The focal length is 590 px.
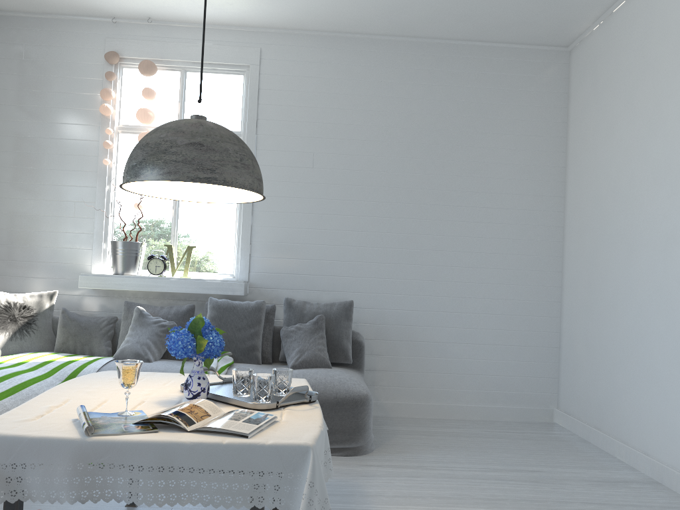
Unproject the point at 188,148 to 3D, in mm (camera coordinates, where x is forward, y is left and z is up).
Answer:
(2245, 579, 447)

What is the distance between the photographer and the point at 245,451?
1845mm

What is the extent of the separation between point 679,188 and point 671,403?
144 centimetres

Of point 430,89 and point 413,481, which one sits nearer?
point 413,481

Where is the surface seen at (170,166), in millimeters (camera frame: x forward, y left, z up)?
(2220, 640, 374)

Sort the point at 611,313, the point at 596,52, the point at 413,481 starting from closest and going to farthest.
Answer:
1. the point at 413,481
2. the point at 611,313
3. the point at 596,52

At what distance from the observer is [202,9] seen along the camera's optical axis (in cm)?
537

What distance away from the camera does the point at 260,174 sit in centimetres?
249

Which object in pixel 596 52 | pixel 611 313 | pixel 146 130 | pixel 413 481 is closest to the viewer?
pixel 413 481

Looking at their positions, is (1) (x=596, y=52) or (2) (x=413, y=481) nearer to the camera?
(2) (x=413, y=481)

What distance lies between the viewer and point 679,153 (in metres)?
3.97

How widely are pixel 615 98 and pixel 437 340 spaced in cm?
263

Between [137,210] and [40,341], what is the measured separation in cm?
149

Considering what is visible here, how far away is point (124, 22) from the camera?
566cm

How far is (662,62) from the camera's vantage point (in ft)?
13.9

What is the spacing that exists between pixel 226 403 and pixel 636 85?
3993mm

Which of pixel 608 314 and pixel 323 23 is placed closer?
pixel 608 314

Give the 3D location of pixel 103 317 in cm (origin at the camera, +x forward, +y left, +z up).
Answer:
(522, 210, -46)

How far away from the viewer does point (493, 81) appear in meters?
5.80

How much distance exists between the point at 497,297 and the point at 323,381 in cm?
218

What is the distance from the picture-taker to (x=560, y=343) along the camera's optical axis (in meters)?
5.73

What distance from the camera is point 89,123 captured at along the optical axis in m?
5.62

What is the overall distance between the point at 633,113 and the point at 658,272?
1.31 meters
